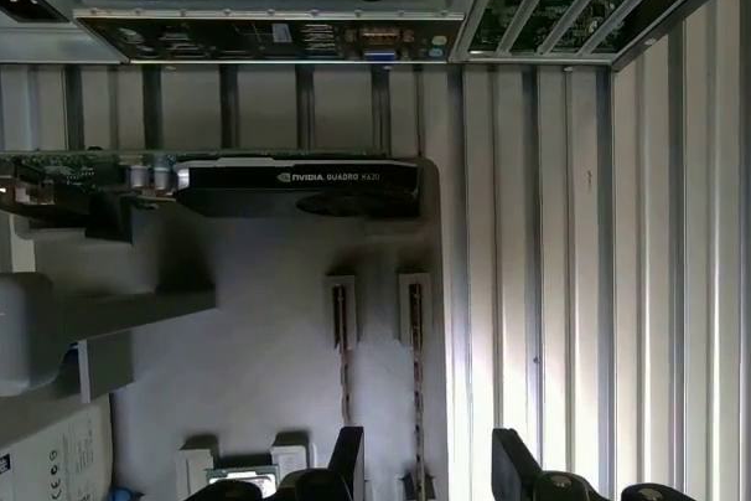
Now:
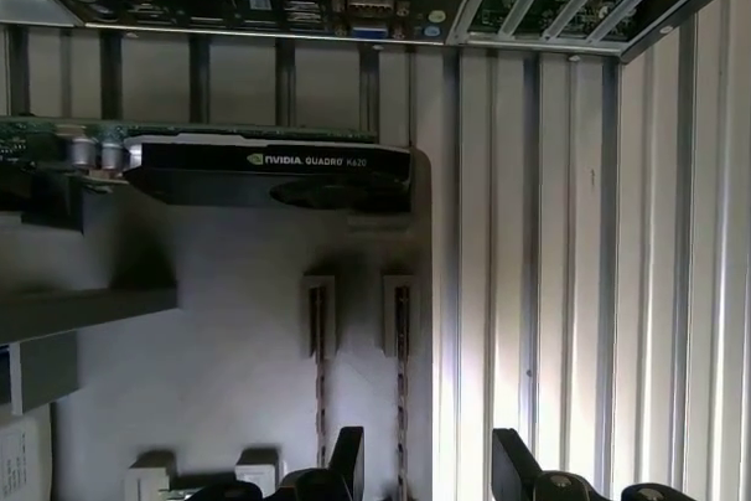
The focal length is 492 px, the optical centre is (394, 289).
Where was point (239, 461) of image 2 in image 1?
[274, 443]
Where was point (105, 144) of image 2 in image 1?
[157, 168]
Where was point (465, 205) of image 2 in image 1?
[471, 207]
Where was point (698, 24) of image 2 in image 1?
[686, 29]
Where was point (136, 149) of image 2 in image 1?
[184, 172]
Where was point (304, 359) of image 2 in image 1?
[329, 350]
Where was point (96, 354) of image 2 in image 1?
[146, 350]
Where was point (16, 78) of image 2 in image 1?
[72, 110]
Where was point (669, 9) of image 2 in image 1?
[655, 20]
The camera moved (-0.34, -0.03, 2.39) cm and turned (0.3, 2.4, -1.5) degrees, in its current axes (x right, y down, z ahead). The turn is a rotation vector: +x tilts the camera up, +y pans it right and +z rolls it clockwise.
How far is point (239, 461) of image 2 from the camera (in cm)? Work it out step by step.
In image 1: (274, 443)
Lens distortion: small
Without the rotation = (274, 443) rotated by (-0.3, -2.4, 1.5) degrees = (248, 444)
Disparity in y = 444 - 461 = -17 px
Pixels from centre = 444 - 289 = 155 px
Depth = (focal length * move down - pixels from centre * move ahead) / disparity = (492 * (-0.03) - 155 * 2.39) / (-17) = (-14.76 - 370.45) / (-17) = -385.21 / (-17) = 22.7 cm
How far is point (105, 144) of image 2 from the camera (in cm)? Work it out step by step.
In image 1: (157, 168)
Lens distortion: small
Without the rotation = (157, 168) rotated by (-0.3, -2.4, 1.5) degrees = (135, 162)
Disparity in x = 135 - 105 = 30 px
Pixels from centre = 135 - 394 = -259 px
Depth = (focal length * move right - pixels from centre * move ahead) / disparity = (492 * (-0.34) - (-259) * 2.39) / 30 = (-167.28 - (-619.01)) / 30 = 451.73 / 30 = 15.1 cm
